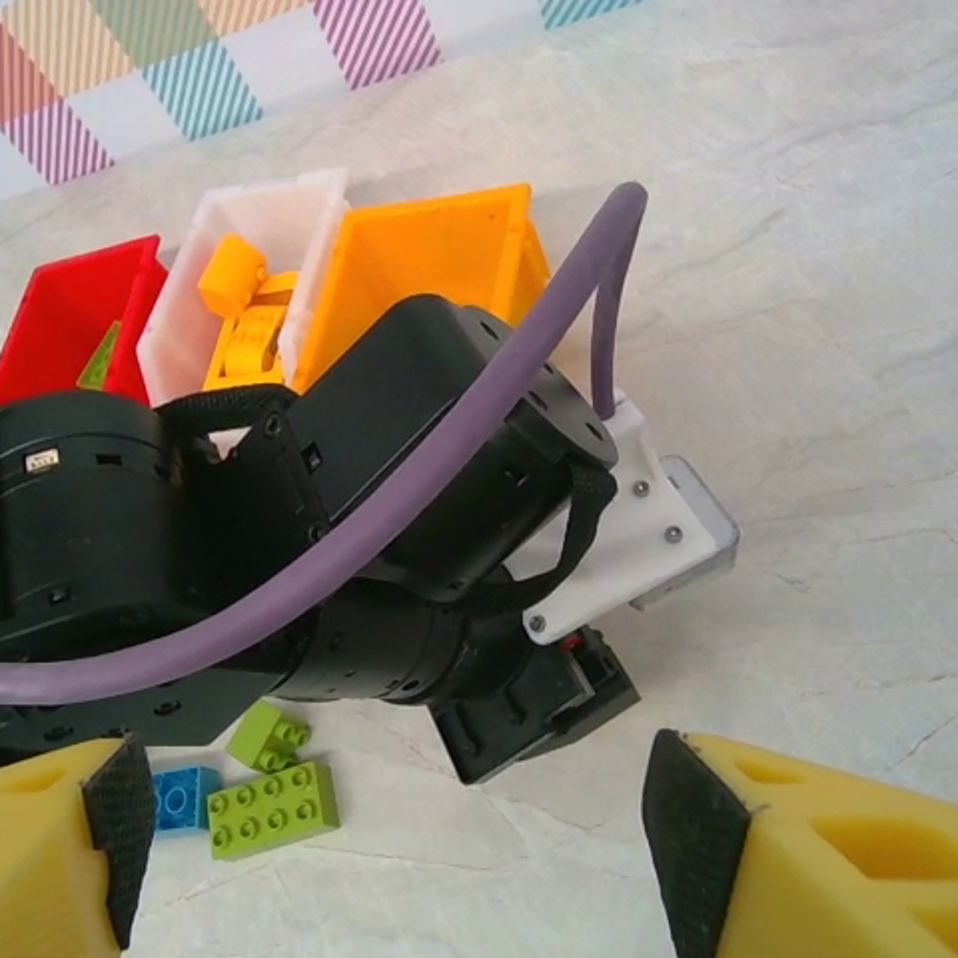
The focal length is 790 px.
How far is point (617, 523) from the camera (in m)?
0.255
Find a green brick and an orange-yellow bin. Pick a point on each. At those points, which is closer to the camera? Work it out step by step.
Green brick: at (280, 809), depth ~ 38.9 cm
Orange-yellow bin: at (466, 248), depth ~ 47.8 cm
Comparison: 38.9 < 47.8
Closer: green brick
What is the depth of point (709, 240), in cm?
47.1
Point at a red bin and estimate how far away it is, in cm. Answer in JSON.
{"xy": [76, 298], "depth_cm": 61.3}
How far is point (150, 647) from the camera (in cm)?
13.7
